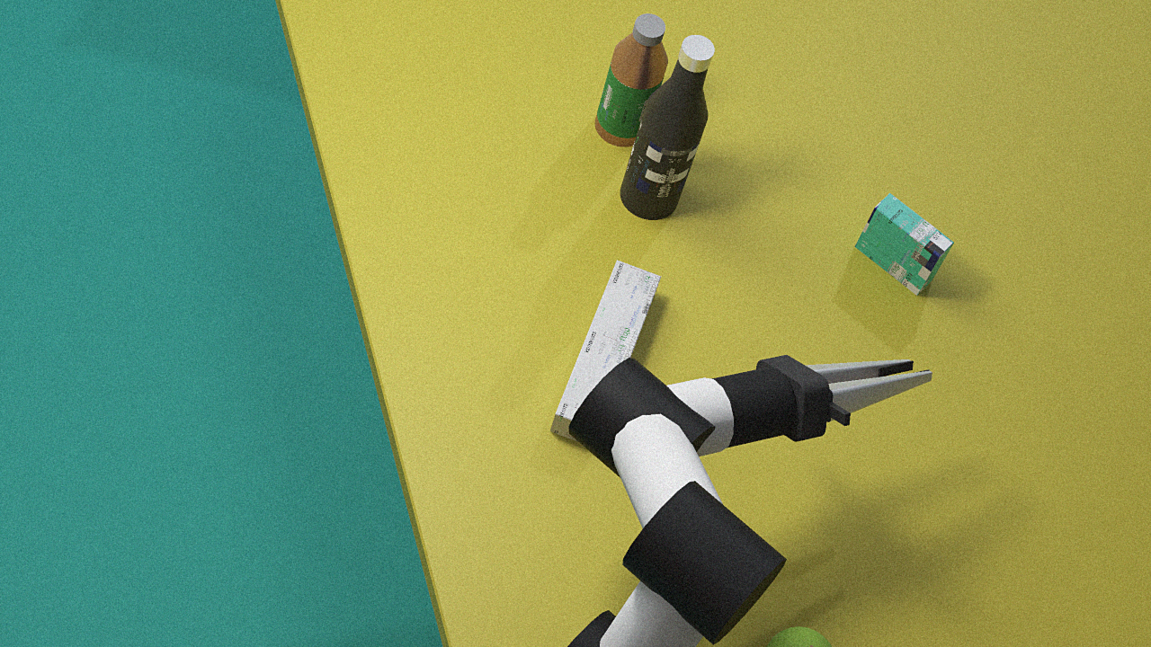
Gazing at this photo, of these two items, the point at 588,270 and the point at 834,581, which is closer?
the point at 834,581

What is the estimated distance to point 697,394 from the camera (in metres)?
1.531

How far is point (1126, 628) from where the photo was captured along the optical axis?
1.708m

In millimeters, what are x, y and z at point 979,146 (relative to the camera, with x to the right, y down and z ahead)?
(431, -188, 1987)

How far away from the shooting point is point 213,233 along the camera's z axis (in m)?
2.826

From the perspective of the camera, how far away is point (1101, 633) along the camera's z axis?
5.583ft

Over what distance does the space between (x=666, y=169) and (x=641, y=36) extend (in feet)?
0.425

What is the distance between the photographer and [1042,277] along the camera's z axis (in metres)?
1.908

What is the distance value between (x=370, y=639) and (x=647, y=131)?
3.382 feet

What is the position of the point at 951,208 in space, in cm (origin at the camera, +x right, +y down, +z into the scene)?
(39.1, -12.0, 193.7)

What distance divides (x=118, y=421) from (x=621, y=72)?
1.134 meters

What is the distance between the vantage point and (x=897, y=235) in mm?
1833

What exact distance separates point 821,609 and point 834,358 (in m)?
0.267

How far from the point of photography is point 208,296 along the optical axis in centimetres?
276.5

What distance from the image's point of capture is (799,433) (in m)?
1.576

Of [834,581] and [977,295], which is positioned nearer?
[834,581]
